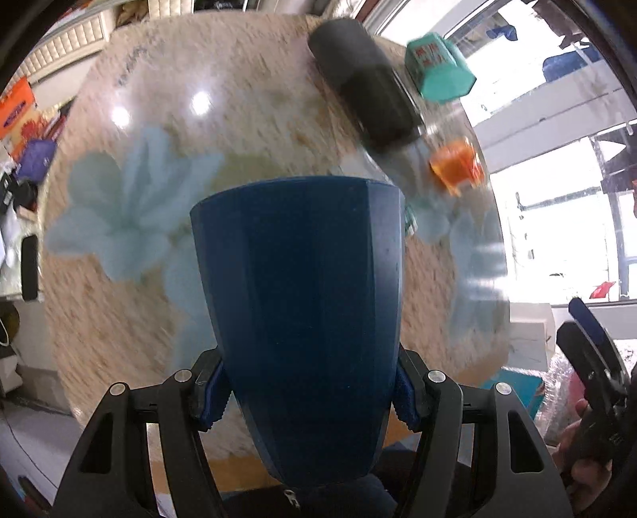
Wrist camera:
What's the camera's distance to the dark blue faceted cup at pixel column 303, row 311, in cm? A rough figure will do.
6
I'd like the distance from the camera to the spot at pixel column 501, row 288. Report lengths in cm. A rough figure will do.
33
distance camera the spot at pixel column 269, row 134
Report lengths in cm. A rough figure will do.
21
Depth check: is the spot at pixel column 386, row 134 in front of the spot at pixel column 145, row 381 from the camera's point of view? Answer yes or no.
No.
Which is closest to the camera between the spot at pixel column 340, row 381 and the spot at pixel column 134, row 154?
spot at pixel column 340, row 381
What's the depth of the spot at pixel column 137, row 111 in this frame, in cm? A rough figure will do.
17
